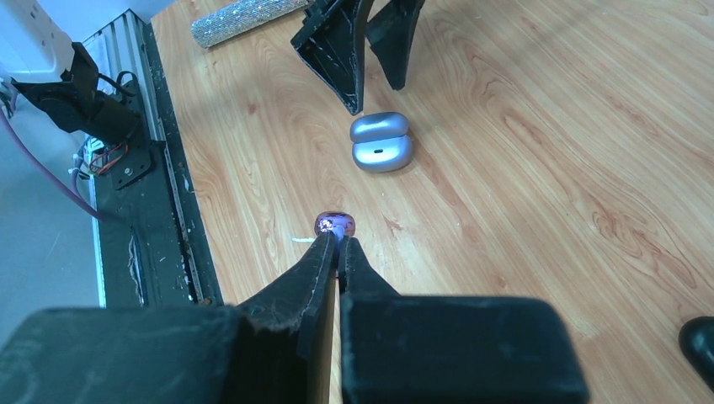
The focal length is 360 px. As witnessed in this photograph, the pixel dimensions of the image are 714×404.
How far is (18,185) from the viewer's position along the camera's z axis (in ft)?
1.989

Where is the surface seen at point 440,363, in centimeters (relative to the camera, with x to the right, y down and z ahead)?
(0.7, 1.4, 3.0)

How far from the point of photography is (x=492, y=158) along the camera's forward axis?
0.352 metres

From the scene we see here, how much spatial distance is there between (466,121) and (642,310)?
220mm

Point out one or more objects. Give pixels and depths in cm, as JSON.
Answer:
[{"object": "glittery cylinder", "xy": [244, 18], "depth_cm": 52.3}]

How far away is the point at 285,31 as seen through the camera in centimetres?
52.3

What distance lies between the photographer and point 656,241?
0.284 metres

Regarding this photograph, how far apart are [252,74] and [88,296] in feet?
1.199

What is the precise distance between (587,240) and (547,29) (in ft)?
0.761

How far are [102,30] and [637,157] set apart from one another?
891mm

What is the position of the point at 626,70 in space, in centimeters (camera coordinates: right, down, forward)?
(25.9, -12.3, 33.9)

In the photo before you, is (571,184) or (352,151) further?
(352,151)

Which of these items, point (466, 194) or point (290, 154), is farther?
point (290, 154)

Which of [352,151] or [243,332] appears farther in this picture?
[352,151]

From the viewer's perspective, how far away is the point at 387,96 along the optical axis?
0.421 metres

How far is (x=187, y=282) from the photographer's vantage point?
1.384 ft

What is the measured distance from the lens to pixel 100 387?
0.097 ft

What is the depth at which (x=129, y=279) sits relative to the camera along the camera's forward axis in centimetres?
44.6
